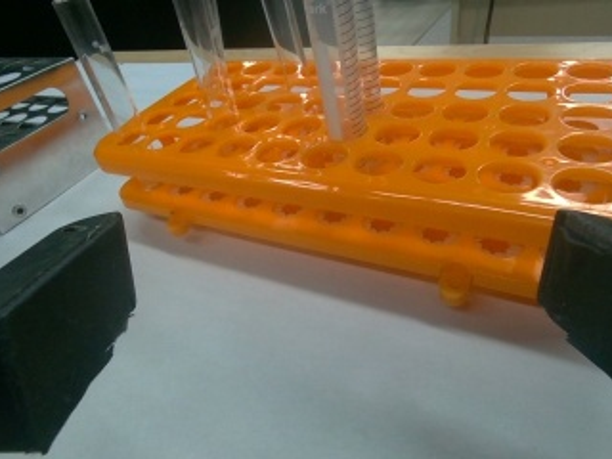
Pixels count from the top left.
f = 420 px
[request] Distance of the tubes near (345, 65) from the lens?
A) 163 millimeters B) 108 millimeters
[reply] A)
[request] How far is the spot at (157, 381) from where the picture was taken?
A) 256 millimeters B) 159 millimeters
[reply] B)
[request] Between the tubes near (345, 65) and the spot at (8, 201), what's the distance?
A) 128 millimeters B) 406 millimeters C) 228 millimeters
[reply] C)
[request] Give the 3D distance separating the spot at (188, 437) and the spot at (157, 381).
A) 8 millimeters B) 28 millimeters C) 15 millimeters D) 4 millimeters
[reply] B)
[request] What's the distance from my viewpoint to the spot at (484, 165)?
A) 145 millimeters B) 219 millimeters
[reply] A)
